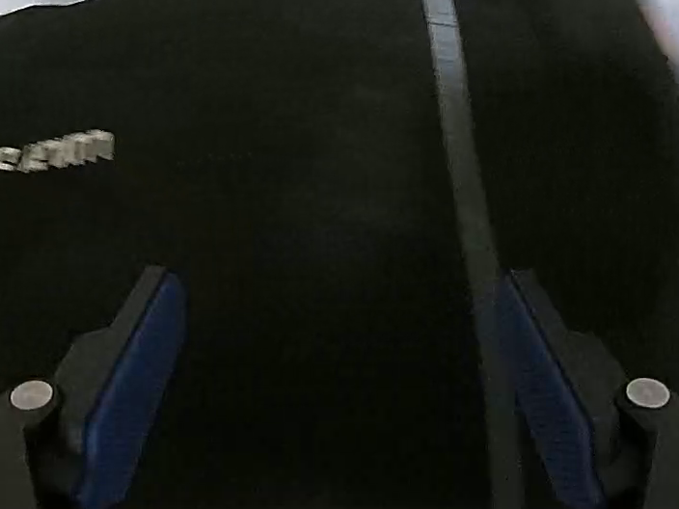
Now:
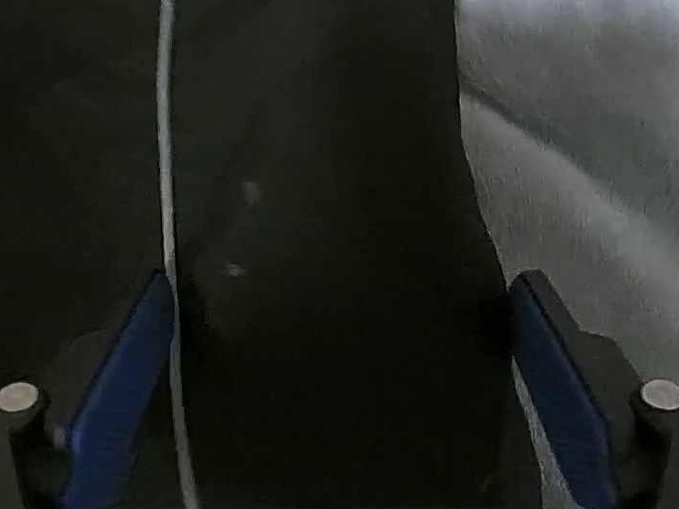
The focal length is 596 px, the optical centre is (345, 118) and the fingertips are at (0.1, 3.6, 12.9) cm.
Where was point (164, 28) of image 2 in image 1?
[448, 135]
